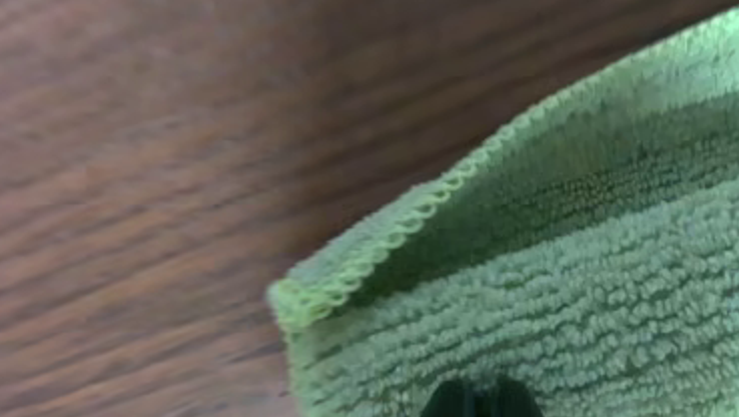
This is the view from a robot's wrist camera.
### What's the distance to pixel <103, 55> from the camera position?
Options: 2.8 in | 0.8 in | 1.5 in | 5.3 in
5.3 in

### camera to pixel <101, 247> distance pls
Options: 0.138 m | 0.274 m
0.138 m

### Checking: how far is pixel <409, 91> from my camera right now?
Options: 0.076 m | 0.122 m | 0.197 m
0.122 m

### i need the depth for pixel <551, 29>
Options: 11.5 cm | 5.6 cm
11.5 cm

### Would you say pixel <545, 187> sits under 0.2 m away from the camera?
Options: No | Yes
Yes

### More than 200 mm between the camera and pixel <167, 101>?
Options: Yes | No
No

